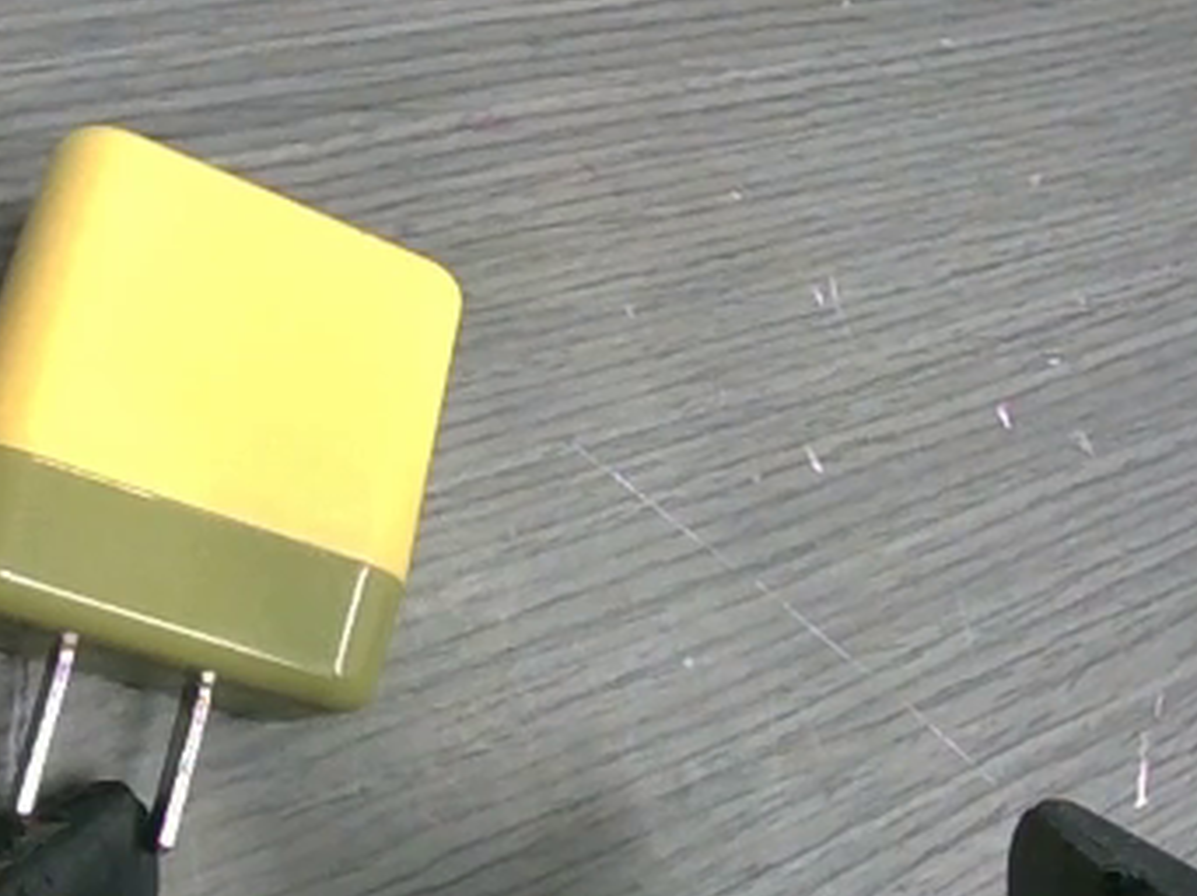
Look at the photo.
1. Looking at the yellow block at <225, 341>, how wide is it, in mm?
39
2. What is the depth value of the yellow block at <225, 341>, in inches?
5.2
